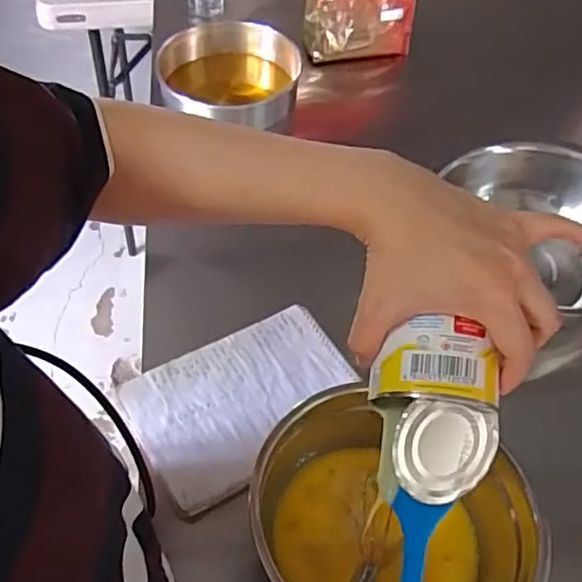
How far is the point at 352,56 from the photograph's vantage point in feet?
3.284

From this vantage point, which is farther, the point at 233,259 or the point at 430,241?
the point at 233,259

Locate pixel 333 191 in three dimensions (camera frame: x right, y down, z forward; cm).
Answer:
(2.1, -5.1, 33.8)

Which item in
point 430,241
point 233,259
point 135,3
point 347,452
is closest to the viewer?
point 430,241

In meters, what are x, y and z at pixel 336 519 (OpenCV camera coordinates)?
(0.039, 0.199, 0.508)

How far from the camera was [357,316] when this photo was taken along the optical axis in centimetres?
35.9

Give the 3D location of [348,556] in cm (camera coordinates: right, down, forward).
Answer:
(4.8, 22.1, 48.3)

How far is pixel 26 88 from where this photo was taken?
0.318 meters

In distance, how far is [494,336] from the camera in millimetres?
340

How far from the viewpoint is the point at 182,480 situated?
535 millimetres

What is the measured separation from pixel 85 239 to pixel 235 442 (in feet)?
4.717

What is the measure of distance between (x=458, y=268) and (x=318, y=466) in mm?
284

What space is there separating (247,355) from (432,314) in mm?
322

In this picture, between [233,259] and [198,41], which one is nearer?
[198,41]

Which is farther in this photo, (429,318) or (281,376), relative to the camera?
(281,376)

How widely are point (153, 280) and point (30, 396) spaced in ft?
4.251

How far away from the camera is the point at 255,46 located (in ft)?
3.199

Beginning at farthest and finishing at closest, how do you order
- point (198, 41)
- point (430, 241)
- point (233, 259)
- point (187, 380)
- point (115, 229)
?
point (115, 229) > point (233, 259) > point (198, 41) > point (187, 380) > point (430, 241)

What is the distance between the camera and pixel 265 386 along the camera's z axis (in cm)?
61.6

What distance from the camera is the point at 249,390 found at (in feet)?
2.005

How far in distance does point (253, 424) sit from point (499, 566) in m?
0.244

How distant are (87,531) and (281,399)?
34.3 cm

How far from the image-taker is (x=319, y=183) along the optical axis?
0.341 m
